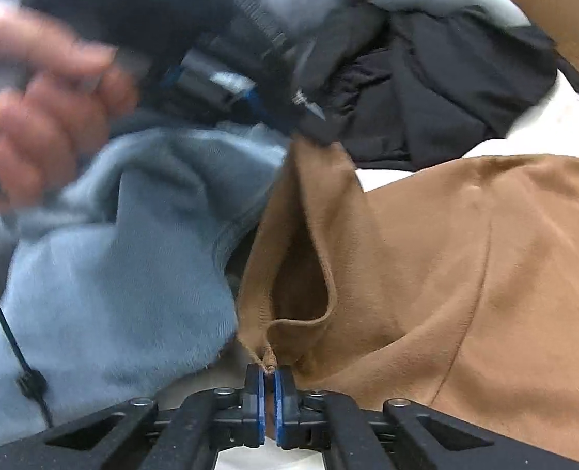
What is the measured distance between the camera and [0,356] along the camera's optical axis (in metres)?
0.181

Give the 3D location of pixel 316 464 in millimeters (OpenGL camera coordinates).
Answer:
(14, -107, -158)

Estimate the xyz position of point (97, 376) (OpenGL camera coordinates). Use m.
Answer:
(-0.103, -0.074, -0.179)

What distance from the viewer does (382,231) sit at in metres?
0.247

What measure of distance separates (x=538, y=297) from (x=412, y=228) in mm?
94

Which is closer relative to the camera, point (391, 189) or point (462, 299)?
point (462, 299)

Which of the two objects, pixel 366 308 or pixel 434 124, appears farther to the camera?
pixel 434 124

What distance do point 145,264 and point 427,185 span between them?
200 mm

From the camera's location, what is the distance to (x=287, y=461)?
16.4cm

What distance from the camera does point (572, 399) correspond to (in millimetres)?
138

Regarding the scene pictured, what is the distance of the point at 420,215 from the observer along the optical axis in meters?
0.252

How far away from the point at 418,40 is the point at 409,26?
1.41 inches

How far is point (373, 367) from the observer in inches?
7.05

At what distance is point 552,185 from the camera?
25.1cm

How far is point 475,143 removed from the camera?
29.9 centimetres

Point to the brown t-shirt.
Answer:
[507,264]

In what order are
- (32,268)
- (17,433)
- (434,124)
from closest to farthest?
(17,433)
(32,268)
(434,124)

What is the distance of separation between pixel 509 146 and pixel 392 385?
0.775 ft
